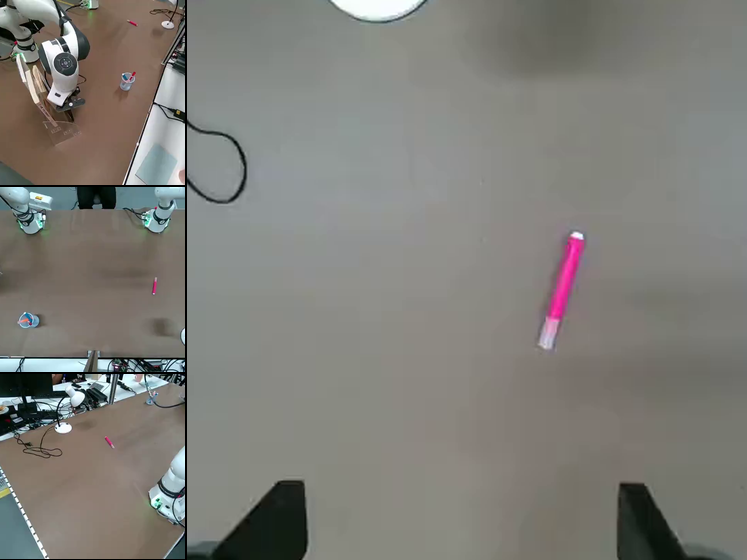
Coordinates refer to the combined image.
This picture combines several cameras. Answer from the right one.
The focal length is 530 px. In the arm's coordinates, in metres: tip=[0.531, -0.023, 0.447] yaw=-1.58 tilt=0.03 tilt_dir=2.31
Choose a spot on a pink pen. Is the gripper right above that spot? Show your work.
Pink pen: pixel (560, 291)
Where the gripper would land: (500, 305)
Gap right in the picture ≈ 0.065 m
Gap up in the picture ≈ 0.017 m
Picture right, in the arm's axes = (cos(yaw), sin(yaw)) = (cos(-1.58), sin(-1.58)) = (-0.009, -1.000)
Picture up, in the arm's axes = (-sin(yaw), cos(yaw)) = (1.000, -0.009)
Move = gap right * picture right + gap up * picture up = 0.065 * (-0.009, -1.000) + 0.017 * (1.000, -0.009) = (0.016, -0.065) m
Goal = tip + move = (0.531, -0.023) + (0.016, -0.065) = (0.547, -0.088) m
Distance to move = sqrt(0.016^2 + (-0.065)^2) = 0.067 m
Lined up (within 0.02 m)? 0.067 >= 0.02, so no
